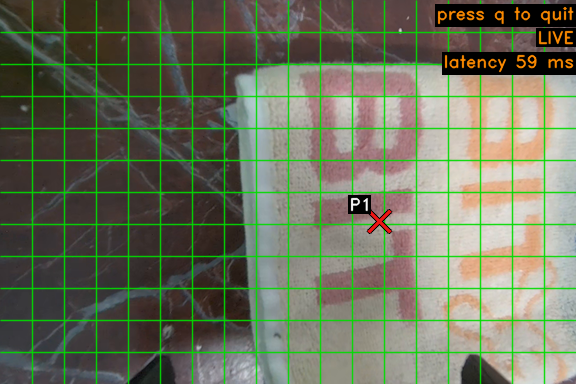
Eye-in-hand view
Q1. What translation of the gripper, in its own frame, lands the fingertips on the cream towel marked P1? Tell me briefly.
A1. Should be 2.4 cm to the right, 2.9 cm up and 3.8 cm forward.

